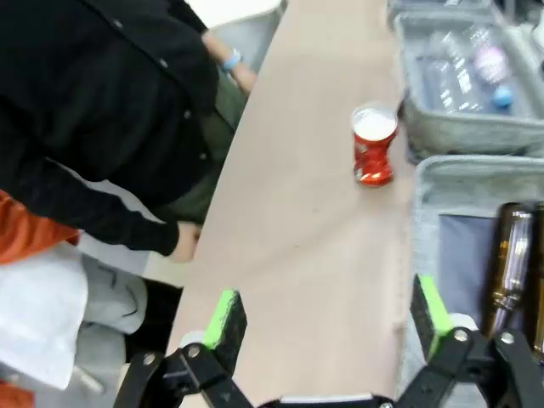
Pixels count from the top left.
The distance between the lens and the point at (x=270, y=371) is 0.355 m.
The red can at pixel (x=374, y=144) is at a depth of 0.332 m.
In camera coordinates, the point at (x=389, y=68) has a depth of 0.523 m.
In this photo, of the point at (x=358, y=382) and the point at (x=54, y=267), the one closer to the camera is the point at (x=358, y=382).
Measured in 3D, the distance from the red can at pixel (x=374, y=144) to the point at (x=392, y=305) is 0.191 m.
